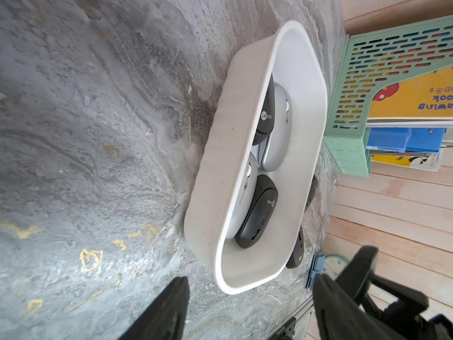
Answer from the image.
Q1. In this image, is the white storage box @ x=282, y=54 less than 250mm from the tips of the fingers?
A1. Yes

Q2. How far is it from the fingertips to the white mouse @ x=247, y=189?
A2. 125mm

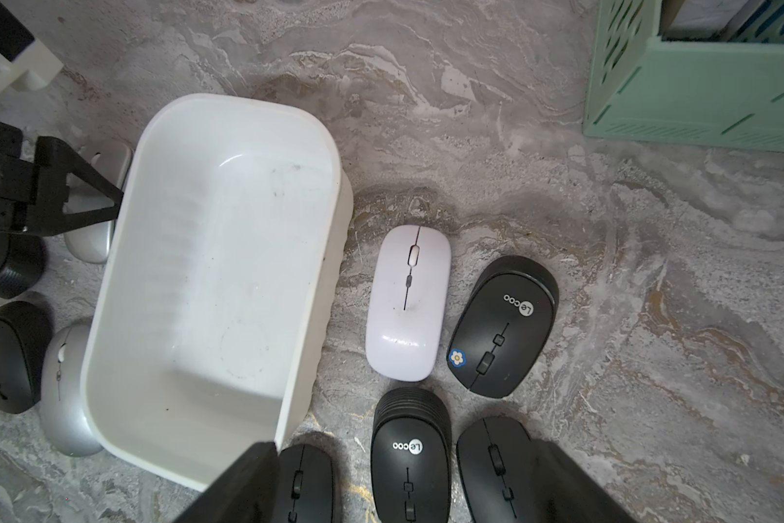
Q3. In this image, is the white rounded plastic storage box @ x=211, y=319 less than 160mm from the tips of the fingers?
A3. No

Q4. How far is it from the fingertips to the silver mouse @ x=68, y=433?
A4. 363mm

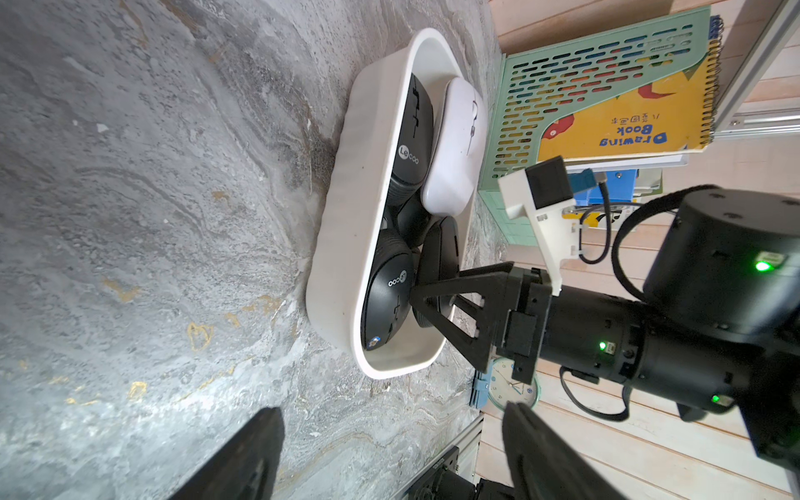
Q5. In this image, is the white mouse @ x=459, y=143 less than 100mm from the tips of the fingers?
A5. No

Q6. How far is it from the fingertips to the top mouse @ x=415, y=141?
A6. 172mm

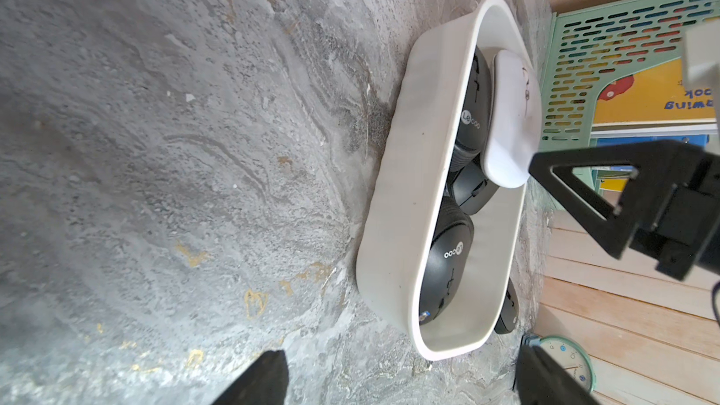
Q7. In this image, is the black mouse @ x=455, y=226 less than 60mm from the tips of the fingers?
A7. No

